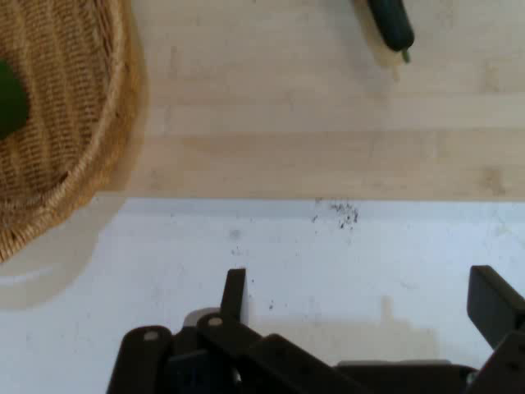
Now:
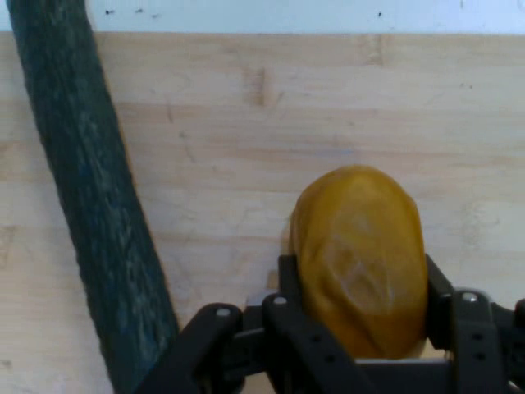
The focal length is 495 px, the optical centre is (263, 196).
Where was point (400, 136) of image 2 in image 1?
out of view
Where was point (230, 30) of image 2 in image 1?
out of view
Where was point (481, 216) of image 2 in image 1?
out of view
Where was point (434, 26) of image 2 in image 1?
out of view
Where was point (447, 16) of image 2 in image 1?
out of view
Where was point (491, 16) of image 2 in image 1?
out of view
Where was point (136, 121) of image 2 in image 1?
out of view
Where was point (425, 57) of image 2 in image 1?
out of view
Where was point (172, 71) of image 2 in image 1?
out of view
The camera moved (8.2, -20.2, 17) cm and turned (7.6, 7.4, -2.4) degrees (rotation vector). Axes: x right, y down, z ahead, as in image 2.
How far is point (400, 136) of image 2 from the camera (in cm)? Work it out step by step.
In image 1: out of view, so can't triangulate
Depth ≈ 27.2 cm
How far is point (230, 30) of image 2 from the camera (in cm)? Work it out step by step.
In image 1: out of view, so can't triangulate
Depth ≈ 30.1 cm
